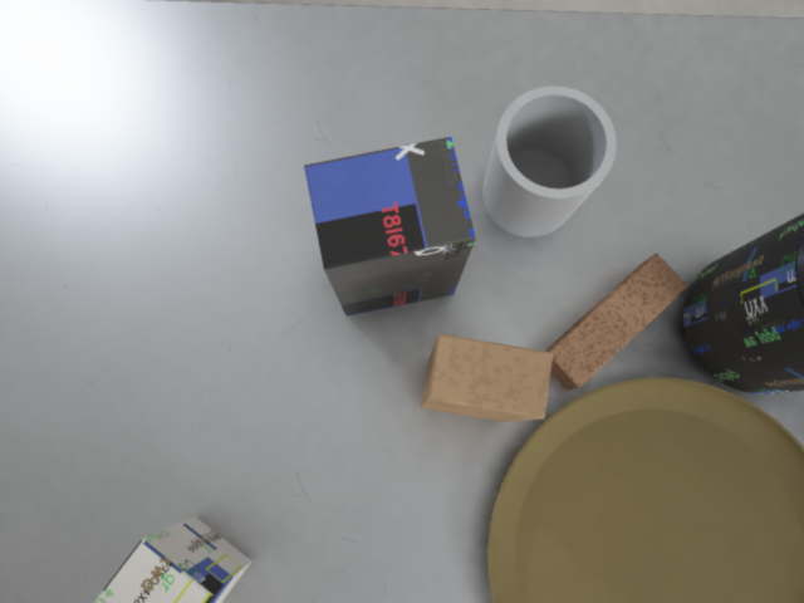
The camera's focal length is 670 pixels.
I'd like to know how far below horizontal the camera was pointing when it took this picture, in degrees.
79
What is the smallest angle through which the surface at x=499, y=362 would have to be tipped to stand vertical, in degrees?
90
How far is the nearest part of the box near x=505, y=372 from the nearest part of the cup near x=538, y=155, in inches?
2.8
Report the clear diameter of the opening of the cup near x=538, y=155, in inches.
1.8
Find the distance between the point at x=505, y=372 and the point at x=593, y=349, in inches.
3.7
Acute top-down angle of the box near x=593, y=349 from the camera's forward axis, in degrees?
48
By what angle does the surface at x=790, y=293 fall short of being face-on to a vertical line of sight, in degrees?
90
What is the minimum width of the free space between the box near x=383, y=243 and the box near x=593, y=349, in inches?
2.1
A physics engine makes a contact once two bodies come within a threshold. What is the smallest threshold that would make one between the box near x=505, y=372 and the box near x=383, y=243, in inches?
1.2
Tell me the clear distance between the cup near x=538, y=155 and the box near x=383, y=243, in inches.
1.0
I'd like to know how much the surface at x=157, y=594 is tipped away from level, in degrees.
0
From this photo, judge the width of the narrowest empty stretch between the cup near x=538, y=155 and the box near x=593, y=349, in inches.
1.7
